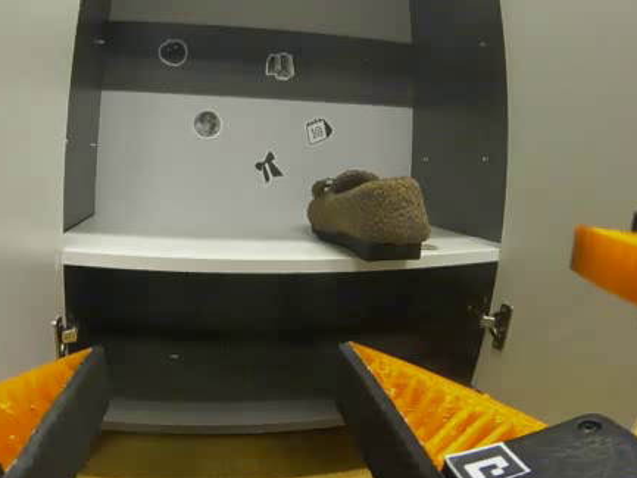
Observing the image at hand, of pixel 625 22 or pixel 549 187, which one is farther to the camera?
pixel 549 187

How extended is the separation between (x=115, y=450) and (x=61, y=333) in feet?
0.731

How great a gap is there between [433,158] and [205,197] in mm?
347

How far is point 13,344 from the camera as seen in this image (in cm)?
24.7

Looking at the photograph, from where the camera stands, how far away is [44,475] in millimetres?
82

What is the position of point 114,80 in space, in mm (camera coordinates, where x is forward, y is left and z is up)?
(598, 295, 256)

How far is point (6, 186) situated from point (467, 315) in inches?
19.97

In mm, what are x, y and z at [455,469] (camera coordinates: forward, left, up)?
(81, -29, -53)

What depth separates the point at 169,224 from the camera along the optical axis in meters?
0.691

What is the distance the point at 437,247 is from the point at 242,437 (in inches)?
13.60

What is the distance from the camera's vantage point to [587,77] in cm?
36.0

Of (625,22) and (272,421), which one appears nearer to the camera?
(625,22)

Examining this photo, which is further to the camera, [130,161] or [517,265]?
[130,161]

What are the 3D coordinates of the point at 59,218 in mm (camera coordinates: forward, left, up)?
(357, 218, 12)

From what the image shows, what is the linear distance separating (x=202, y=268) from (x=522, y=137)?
35.5 cm

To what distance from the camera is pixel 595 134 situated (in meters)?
0.362

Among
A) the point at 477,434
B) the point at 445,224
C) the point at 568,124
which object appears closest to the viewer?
the point at 477,434

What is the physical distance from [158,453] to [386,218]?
395mm

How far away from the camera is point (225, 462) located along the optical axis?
0.484 metres

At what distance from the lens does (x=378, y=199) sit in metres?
0.418

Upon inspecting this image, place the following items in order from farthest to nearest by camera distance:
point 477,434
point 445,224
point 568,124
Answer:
point 445,224 > point 568,124 > point 477,434

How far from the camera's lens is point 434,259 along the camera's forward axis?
0.457 m

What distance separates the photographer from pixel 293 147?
2.325 feet
